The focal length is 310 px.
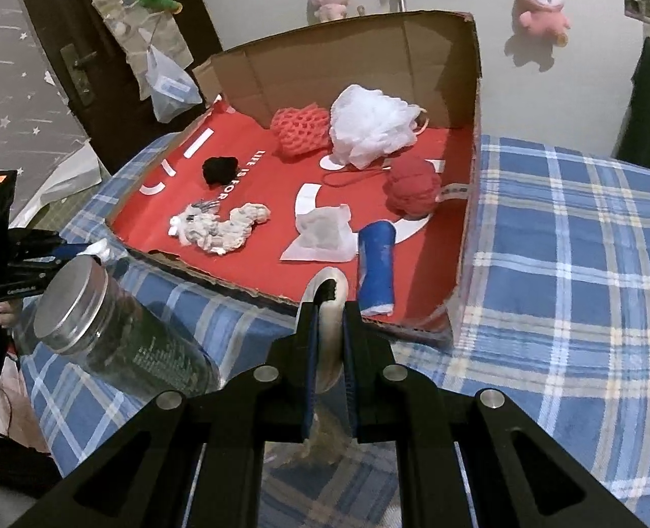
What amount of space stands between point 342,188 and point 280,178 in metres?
0.080

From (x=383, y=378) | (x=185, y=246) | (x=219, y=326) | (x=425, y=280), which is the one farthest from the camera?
(x=185, y=246)

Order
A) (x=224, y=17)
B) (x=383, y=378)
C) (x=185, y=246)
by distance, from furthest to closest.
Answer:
(x=224, y=17) > (x=185, y=246) > (x=383, y=378)

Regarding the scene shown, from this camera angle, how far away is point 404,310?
20.4 cm

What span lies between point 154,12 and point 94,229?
42.36 inches

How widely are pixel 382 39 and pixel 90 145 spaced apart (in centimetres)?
105.8

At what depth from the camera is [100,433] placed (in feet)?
0.648

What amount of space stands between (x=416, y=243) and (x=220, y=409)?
7.94 inches

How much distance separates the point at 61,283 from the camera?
0.414 ft

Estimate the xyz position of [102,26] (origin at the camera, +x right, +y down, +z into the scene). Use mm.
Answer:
(-853, -859, 692)

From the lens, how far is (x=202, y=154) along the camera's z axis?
385mm

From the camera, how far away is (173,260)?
0.273 meters

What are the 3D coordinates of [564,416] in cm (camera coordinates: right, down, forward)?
(13.9, 9.5, 12.8)

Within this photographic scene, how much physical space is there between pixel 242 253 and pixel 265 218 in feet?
0.125

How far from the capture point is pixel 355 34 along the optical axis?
10.54 inches

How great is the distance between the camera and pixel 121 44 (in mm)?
785

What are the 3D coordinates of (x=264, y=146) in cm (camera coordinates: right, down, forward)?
(-8.4, -16.0, 40.5)

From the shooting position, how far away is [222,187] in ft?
1.204

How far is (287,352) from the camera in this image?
0.313 feet

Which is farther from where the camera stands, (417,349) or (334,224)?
(334,224)

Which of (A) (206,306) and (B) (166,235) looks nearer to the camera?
(A) (206,306)

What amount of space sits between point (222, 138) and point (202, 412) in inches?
16.11
